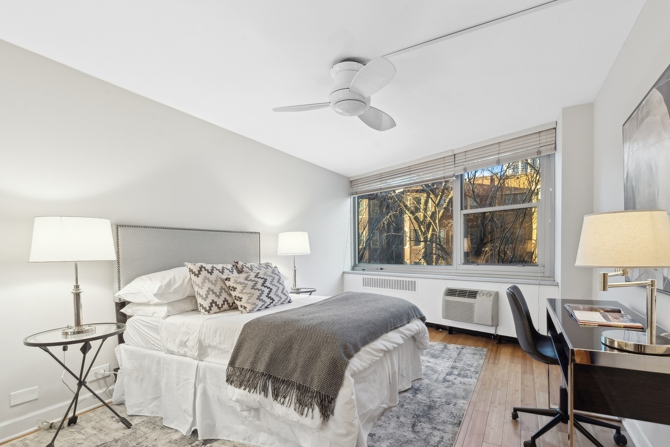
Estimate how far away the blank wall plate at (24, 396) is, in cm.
190.1
